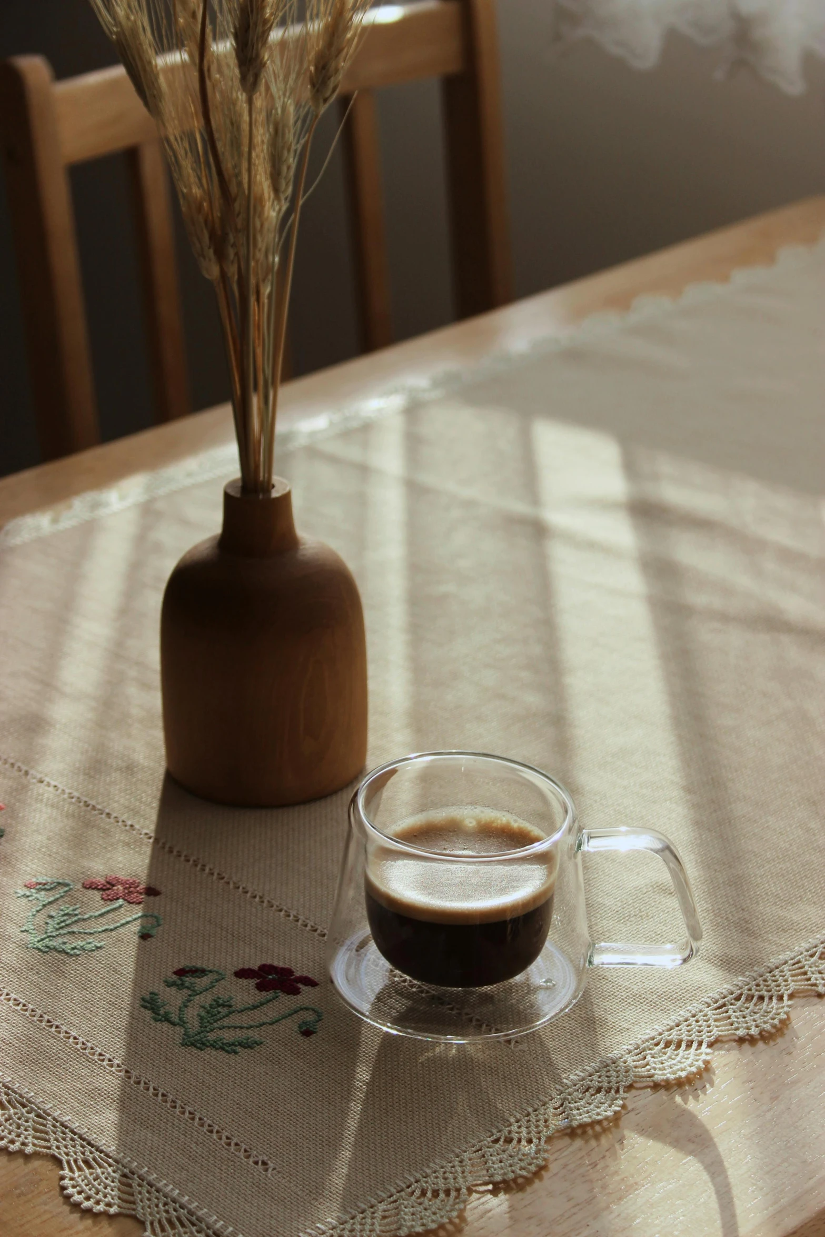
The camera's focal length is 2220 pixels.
Input: Give me the range from the camera to the clear glass mug. Use mm.
Output: It's about 693 mm away.
Input: Can you tell how far the wooden bud vase at pixel (262, 662) is from the camera, in mm?
Output: Approximately 793 mm.
Input: Which is at less depth: point (750, 920) or point (672, 462)?
Output: The nearer one is point (750, 920).
Input: How far does point (237, 627) lie from the point of view of this shot, in mm?
Output: It's 790 mm away.
Input: Estimate the distance that separates point (672, 462) and point (237, 627). Use mm.
Output: roughly 411 mm
Input: Please compute the straight-line distance between the wooden bud vase at pixel (262, 662) and the clear glass mug at pixel (476, 901). Use mm.
Output: I'd say 144 mm.
